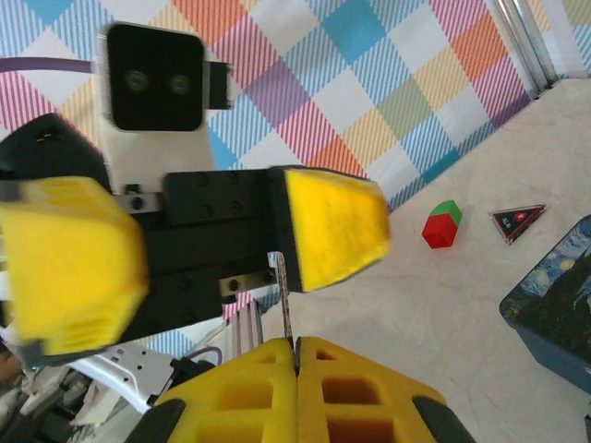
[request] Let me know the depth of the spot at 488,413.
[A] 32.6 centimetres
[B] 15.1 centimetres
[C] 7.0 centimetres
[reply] A
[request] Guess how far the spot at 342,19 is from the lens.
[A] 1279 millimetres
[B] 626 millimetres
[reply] B
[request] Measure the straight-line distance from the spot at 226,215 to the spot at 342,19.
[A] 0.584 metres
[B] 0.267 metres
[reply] A
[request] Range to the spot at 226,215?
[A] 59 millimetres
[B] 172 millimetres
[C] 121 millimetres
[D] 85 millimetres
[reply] B
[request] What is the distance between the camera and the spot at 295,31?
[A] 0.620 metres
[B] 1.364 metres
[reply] A
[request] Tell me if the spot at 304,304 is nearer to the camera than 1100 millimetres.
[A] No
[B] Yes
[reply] B
